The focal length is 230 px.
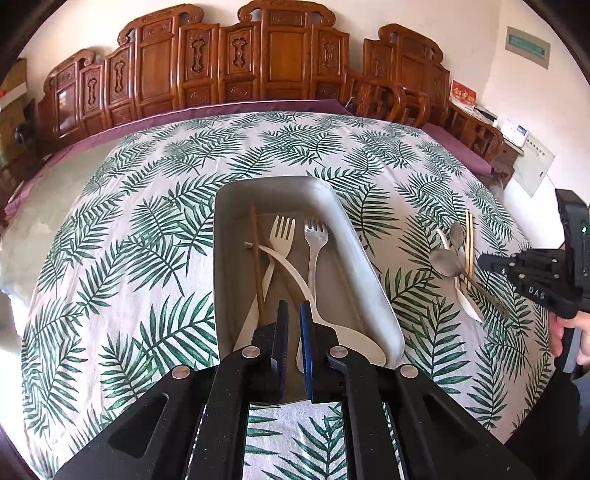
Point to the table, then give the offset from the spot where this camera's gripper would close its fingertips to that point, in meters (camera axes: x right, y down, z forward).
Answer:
[148,229], offset (-0.189, -0.063, 0.118)

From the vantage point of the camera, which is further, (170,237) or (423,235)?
(423,235)

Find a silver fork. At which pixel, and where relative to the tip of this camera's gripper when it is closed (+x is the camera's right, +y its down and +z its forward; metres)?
[315,236], offset (0.022, -0.050, 0.104)

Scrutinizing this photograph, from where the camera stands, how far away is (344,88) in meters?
0.997

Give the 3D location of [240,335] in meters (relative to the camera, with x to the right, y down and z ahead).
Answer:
(-0.044, 0.069, 0.173)

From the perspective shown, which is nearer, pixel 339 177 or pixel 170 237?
pixel 170 237

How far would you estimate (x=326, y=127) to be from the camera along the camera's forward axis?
1.621ft

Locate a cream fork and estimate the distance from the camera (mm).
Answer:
(282,236), 240 mm

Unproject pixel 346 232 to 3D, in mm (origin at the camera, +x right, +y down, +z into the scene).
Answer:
(49, -18, 208)

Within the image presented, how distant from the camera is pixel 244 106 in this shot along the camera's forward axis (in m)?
0.894

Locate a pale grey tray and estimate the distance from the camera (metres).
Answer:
(369,281), 0.177 metres

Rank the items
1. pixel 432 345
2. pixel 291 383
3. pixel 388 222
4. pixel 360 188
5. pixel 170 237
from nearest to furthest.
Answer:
pixel 291 383 → pixel 432 345 → pixel 170 237 → pixel 388 222 → pixel 360 188

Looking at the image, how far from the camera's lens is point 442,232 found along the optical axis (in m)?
0.286

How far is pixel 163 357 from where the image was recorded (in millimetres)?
160

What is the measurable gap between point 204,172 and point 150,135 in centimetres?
30.4

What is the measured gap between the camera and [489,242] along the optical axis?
0.297m

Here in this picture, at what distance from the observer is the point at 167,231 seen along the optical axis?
9.79 inches

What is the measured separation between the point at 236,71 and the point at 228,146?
895 mm

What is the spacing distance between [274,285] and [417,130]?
75.5 centimetres

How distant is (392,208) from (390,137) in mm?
334

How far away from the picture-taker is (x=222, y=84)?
903mm
